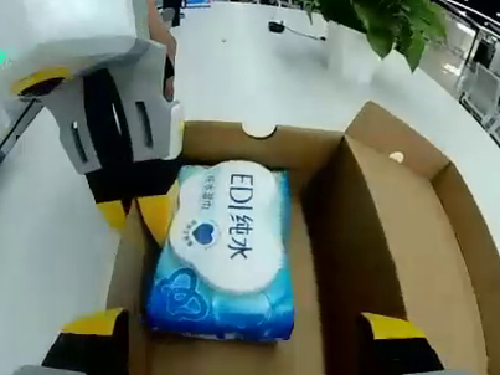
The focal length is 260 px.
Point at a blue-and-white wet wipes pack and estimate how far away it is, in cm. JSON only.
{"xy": [221, 284], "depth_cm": 14.9}
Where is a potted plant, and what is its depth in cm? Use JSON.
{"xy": [376, 9], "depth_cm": 35.6}
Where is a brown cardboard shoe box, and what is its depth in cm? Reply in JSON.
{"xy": [390, 237], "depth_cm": 14.2}
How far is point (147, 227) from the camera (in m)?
0.171
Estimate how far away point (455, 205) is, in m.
0.209
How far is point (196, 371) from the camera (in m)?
0.160
